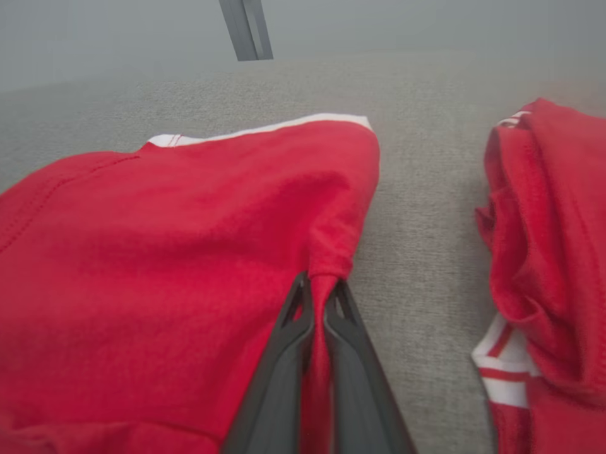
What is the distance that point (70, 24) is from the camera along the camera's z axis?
0.642 m

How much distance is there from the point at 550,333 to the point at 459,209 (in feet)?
0.259

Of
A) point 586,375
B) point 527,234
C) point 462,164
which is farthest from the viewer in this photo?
point 462,164

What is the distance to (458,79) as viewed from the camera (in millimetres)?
249

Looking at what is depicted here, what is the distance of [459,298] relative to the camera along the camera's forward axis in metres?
0.123

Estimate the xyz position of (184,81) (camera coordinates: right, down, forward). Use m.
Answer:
(-0.117, -0.143, 0.320)

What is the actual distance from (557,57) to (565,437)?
12.31 inches

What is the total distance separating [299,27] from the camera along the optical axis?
22.46 inches

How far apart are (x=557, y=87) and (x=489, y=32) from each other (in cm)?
35.8

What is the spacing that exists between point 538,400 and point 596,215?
0.062 meters

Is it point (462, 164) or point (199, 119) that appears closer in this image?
point (462, 164)

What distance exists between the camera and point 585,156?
0.385 feet

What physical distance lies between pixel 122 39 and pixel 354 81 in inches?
23.82

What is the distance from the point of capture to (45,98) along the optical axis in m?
0.358

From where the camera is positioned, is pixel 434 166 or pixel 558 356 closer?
pixel 558 356

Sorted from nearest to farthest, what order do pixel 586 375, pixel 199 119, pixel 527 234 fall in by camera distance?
pixel 586 375 < pixel 527 234 < pixel 199 119

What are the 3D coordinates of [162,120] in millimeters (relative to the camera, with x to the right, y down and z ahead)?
(-112, -84, 258)

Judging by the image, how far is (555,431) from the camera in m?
0.081

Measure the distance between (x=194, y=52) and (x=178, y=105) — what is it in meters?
0.445

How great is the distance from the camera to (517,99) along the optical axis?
0.216 metres

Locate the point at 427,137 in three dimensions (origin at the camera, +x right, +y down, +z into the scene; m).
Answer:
(0.078, -0.056, 0.196)

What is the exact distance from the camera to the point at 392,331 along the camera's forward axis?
0.391 ft

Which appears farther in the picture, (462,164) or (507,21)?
(507,21)
